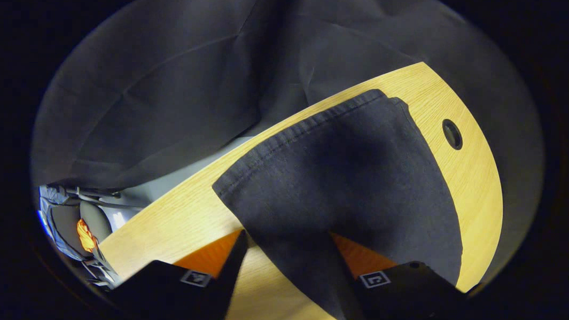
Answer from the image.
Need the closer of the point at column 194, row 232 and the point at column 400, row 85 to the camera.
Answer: point at column 194, row 232
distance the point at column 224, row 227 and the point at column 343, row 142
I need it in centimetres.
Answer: 13.2
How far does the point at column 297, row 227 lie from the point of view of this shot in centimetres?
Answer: 11.9
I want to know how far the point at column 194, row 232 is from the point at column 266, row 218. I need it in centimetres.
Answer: 7.4
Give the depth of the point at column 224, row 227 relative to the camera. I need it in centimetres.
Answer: 12.9
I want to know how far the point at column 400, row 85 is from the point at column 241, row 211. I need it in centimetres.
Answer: 23.6
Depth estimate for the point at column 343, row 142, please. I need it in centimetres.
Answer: 13.9
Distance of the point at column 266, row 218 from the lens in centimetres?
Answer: 12.3
